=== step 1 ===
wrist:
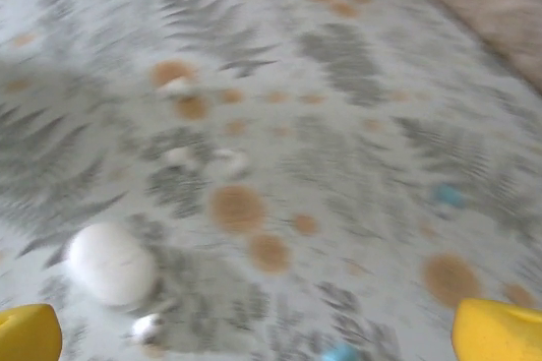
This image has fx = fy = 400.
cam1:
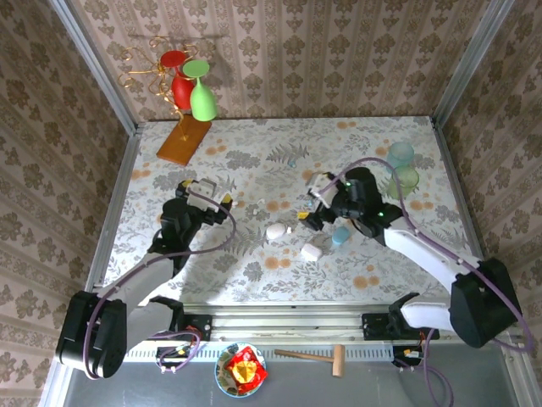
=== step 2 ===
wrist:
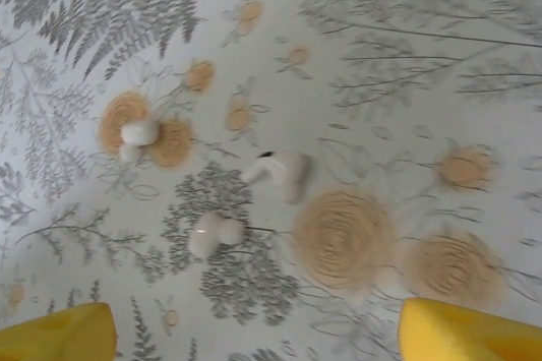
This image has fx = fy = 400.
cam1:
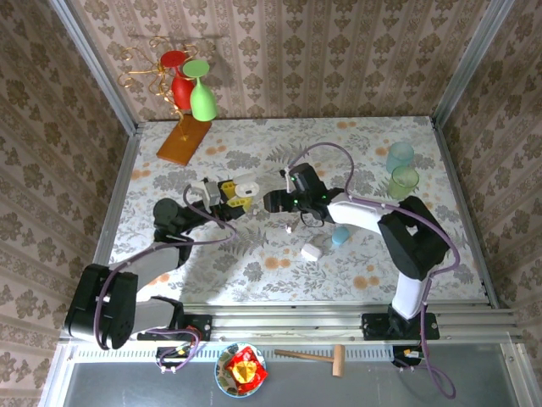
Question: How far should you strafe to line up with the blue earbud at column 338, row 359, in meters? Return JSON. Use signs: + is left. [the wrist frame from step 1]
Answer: {"left_m": -0.053}

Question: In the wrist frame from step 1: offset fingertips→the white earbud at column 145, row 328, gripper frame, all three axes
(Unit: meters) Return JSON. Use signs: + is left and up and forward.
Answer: {"left_m": 0.065, "up_m": -0.115, "forward_m": 0.105}

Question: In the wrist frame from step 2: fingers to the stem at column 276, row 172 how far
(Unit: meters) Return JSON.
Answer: {"estimate_m": 0.087}

